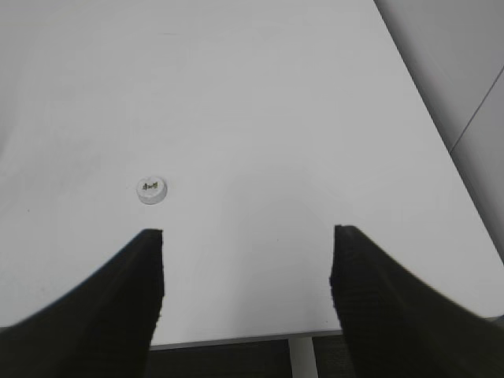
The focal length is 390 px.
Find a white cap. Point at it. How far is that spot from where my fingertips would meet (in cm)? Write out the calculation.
Where the fingertips would meet: at (250, 255), depth ≈ 12.1 cm
White cap: at (151, 188), depth ≈ 39.1 cm
Forward = object depth − fingertip depth = 39.1 − 12.1 = 27.0 cm
Right of the fingertips ≈ -10.2 cm
Down from the fingertips ≈ -1.1 cm
Distance = √(forward² + right² + down²) = √(27.0² + (-10.2)² + (-1.1)²) = 28.9 cm
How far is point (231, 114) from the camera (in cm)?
45.5
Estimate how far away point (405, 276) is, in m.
0.09
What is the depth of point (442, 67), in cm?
46.6
